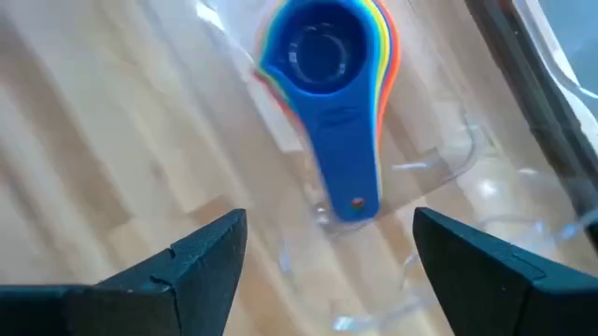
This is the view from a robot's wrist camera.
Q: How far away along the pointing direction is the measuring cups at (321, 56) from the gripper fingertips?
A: 0.076 m
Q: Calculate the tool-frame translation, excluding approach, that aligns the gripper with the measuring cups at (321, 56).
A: Left: 0.002 m, up: 0.055 m
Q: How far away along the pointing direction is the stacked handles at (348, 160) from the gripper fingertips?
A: 0.063 m
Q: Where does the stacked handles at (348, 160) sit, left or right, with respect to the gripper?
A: Right
